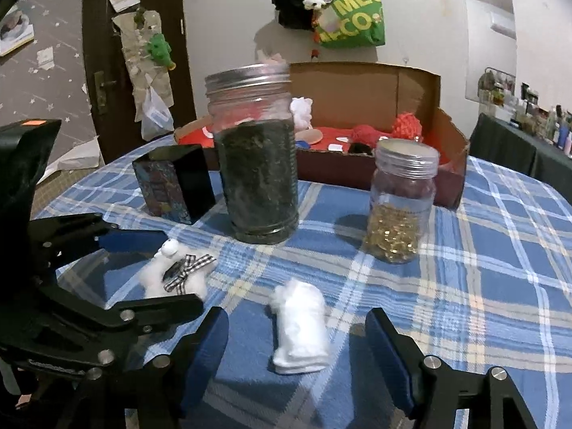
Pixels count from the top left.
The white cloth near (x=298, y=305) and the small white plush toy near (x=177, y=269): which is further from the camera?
The small white plush toy, by depth.
